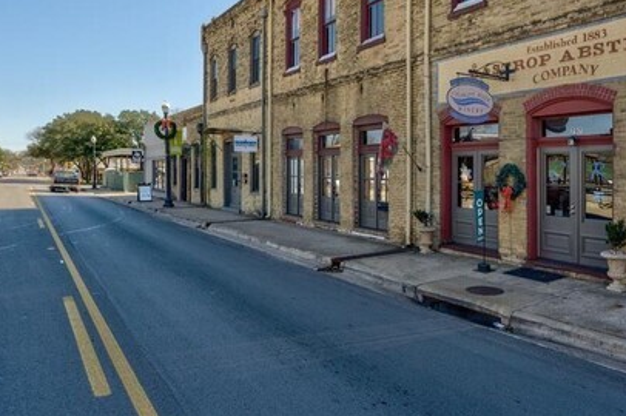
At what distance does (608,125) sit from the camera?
8258mm

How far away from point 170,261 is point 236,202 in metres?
11.6

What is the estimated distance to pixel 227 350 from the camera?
19.3ft

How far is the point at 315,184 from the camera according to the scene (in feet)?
54.9

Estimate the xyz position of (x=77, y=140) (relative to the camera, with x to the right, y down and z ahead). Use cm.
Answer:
(-2836, -835, 6659)

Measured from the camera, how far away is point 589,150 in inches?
336

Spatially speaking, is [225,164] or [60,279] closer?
[60,279]

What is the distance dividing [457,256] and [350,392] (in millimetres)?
6765

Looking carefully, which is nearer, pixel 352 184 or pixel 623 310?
pixel 623 310

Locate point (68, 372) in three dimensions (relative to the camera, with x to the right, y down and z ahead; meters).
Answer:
(-2.30, 1.55, 5.36)

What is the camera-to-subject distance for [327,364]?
214 inches

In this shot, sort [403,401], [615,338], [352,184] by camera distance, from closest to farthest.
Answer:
[403,401] → [615,338] → [352,184]

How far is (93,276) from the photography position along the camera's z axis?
9.89m

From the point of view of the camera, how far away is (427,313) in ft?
24.3

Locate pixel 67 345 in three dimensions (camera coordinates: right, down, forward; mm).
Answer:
(-2645, 1481, 6113)

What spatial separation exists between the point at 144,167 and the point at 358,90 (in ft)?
114

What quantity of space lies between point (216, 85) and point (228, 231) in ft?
37.9

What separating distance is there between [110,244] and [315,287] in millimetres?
7277

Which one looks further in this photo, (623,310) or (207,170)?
(207,170)

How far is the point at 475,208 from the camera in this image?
398 inches

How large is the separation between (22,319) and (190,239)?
320 inches

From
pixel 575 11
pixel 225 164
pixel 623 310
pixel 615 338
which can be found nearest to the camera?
pixel 615 338

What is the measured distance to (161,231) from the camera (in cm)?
1716
